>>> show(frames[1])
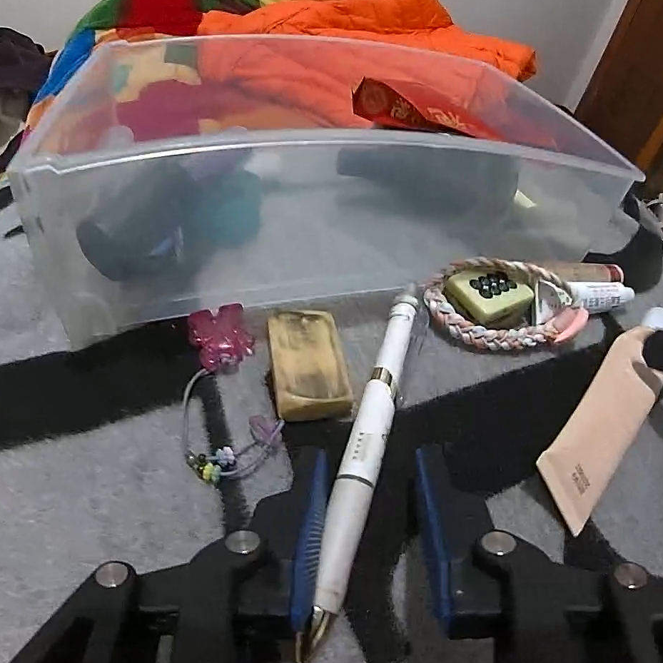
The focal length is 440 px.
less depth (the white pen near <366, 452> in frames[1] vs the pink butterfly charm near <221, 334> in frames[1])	The white pen.
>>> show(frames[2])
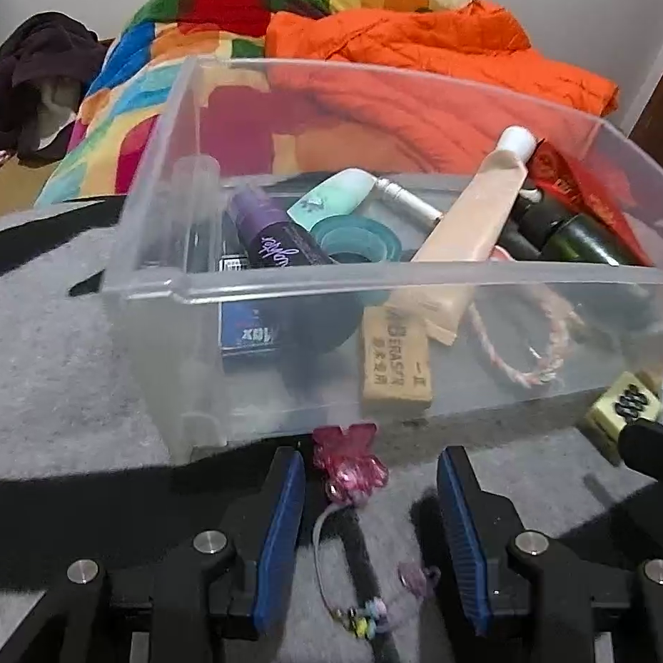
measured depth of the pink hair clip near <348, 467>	13 cm.
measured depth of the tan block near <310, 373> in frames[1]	14 cm.
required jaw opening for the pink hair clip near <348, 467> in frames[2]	2 cm.
